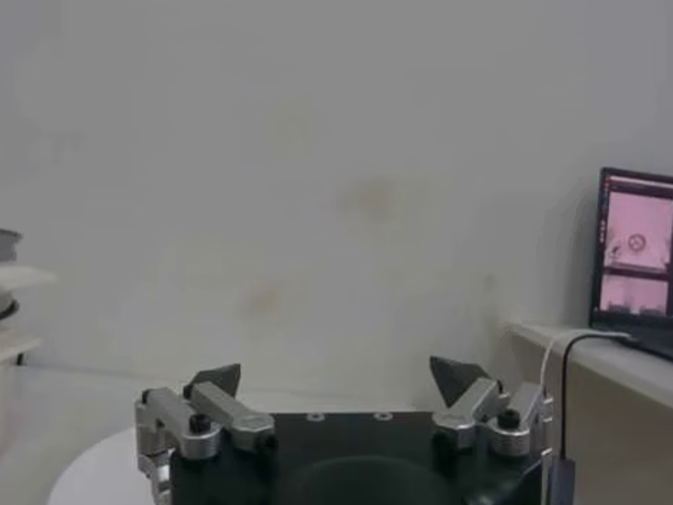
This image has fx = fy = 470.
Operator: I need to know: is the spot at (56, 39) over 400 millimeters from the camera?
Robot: yep
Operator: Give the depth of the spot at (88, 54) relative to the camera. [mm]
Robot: 710 millimeters
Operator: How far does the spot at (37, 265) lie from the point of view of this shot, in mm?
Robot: 704 millimeters
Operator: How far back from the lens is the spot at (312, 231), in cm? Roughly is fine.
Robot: 75 centimeters
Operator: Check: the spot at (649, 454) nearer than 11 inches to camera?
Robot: nope
